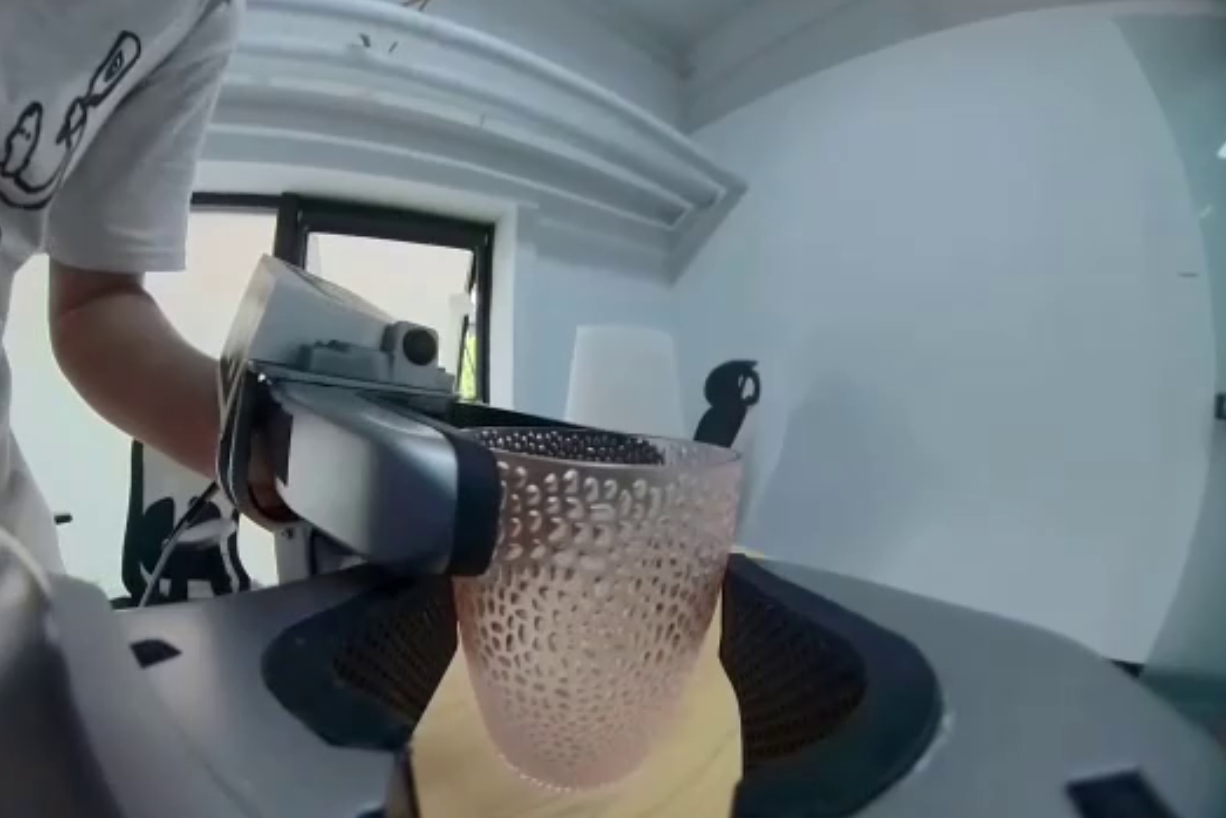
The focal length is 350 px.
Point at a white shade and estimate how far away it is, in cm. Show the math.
Position in the image: (627, 385)
Endpoints: (570, 374), (677, 384)
Span in pixels = √((677 - 570)² + (384 - 374)²) = 107 px
Actual span ≈ 11.8 cm
Distance = focal length × actual span / span in pixels = 350 × 11.8 / 107 = 38.6 cm
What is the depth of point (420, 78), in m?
0.901
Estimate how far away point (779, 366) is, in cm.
149.1
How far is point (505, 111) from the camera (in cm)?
111.1
